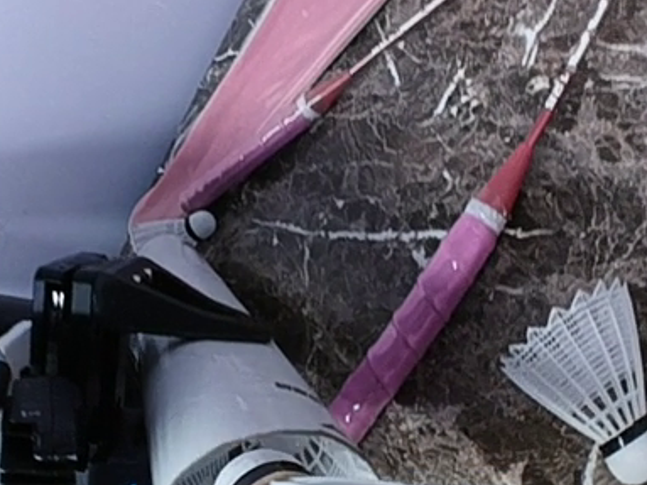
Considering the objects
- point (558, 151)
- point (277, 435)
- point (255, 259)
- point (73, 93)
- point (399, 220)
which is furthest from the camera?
point (73, 93)

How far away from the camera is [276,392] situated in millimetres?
188

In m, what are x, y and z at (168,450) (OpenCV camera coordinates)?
(-0.047, 0.064, 0.166)

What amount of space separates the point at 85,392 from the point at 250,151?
0.32 metres

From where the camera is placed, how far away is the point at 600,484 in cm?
22.3

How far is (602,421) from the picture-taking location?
20.8 cm

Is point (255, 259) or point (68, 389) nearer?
point (68, 389)

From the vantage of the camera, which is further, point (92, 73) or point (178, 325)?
point (92, 73)

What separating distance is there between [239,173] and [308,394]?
0.35 m

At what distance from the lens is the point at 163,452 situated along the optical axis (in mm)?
169

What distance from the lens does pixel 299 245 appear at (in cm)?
44.4

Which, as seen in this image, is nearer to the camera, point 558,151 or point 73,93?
point 558,151

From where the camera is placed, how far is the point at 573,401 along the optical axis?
8.40 inches

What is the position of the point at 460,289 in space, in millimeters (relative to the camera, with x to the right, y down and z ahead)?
(74, 24, 306)

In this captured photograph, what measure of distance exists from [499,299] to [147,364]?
0.18 meters

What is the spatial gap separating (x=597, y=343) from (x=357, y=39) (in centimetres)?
36.1

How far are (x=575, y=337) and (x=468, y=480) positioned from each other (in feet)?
0.34

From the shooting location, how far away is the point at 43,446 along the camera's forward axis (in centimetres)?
14.6

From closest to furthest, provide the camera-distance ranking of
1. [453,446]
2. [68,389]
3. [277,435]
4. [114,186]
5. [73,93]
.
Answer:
[277,435] → [68,389] → [453,446] → [73,93] → [114,186]

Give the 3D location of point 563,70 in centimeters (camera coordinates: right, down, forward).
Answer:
(14.6, -10.4, 32.1)

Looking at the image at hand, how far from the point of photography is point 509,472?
0.843 feet

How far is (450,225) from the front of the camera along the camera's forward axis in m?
0.35

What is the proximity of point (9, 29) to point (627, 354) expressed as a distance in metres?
0.71
